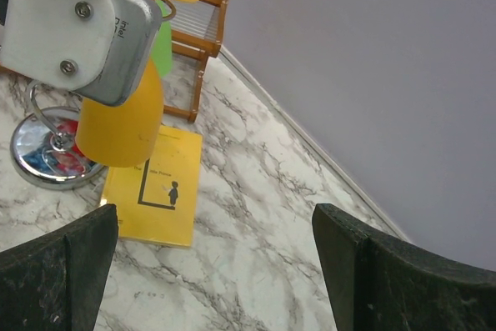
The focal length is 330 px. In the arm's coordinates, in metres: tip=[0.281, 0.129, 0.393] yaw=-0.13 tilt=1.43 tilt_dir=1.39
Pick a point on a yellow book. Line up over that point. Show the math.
Yellow book: pixel (154, 194)
Spot straight below the gripper: (133, 314)
Error right in the image ≈ 0.009 m
Error up in the image ≈ 0.179 m
Image right, in the arm's axes = (cos(yaw), sin(yaw)) = (cos(-0.13), sin(-0.13)) = (0.992, -0.130)
Image up, in the arm's axes = (-sin(yaw), cos(yaw)) = (0.130, 0.992)
Move = error right × image right + error up × image up = 0.009 × (0.992, -0.130) + 0.179 × (0.130, 0.992) = (0.032, 0.176) m
Target = tip + move = (0.281, 0.129) + (0.032, 0.176) = (0.313, 0.305) m
Length of the move = √(0.032² + 0.176²) = 0.179 m
Lined up before the move (within 0.02 m)? 0.179 ≥ 0.02, so no
